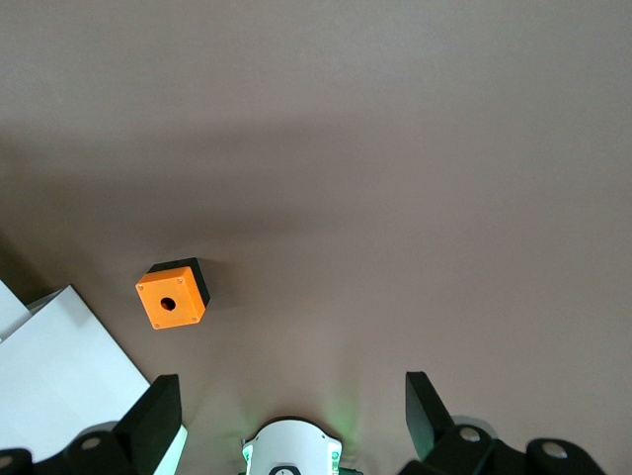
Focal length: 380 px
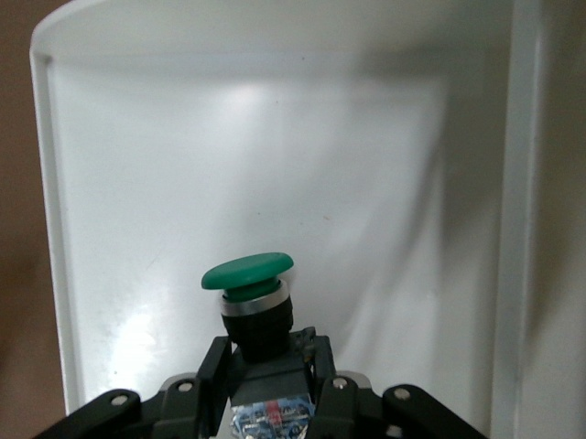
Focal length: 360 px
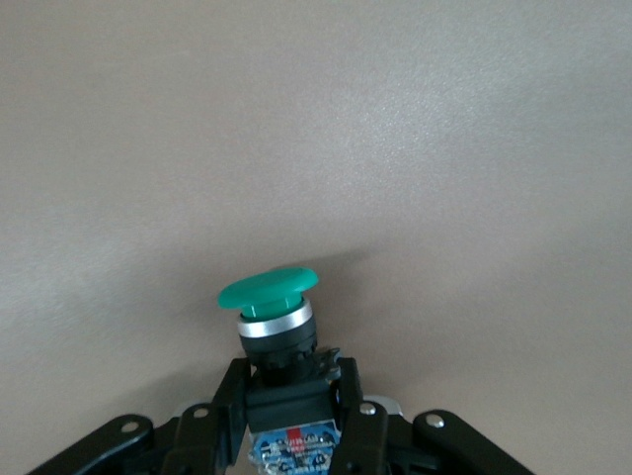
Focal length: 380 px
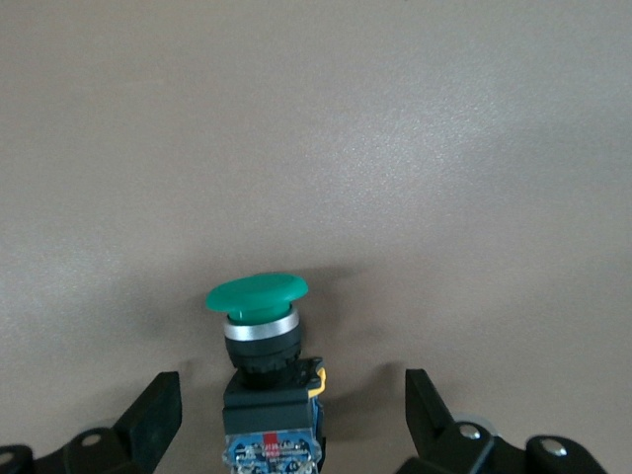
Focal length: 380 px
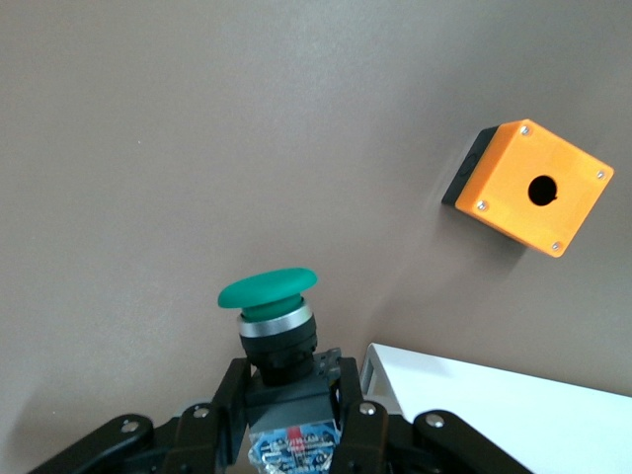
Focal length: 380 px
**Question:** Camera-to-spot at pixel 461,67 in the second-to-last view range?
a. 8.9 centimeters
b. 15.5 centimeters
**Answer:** b

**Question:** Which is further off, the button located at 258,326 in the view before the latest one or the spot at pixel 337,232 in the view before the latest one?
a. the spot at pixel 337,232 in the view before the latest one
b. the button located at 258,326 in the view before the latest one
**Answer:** a

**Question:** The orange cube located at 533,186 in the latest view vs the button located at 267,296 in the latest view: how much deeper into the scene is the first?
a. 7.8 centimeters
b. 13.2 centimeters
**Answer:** b

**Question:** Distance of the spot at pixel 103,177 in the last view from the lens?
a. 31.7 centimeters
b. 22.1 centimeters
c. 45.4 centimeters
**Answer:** a

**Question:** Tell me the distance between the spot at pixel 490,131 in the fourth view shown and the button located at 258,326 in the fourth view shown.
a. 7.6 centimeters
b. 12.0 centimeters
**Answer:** b

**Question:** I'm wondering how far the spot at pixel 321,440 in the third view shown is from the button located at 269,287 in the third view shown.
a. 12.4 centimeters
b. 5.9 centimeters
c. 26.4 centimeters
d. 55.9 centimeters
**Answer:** b

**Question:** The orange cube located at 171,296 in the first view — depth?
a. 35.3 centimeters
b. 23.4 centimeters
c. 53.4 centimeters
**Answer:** c

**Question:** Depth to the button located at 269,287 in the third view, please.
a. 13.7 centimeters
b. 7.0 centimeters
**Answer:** a

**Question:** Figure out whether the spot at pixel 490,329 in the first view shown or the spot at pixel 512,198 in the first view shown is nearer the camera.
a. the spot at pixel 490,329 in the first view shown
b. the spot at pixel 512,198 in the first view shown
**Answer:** b

